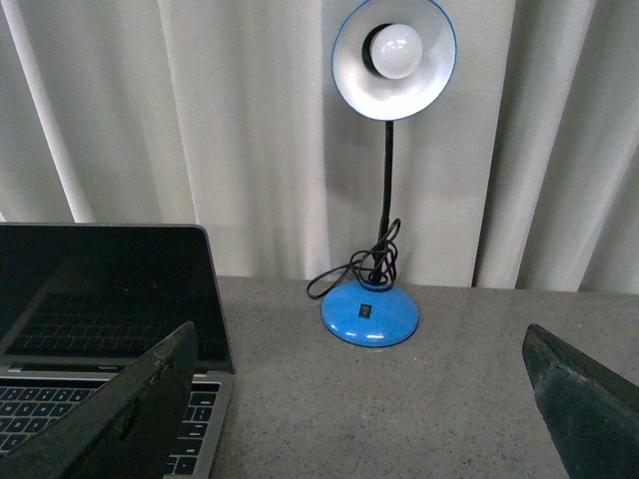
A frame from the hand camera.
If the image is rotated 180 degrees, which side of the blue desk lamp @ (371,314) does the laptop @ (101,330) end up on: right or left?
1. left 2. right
2.
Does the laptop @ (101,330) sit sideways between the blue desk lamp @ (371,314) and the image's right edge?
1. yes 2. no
2.
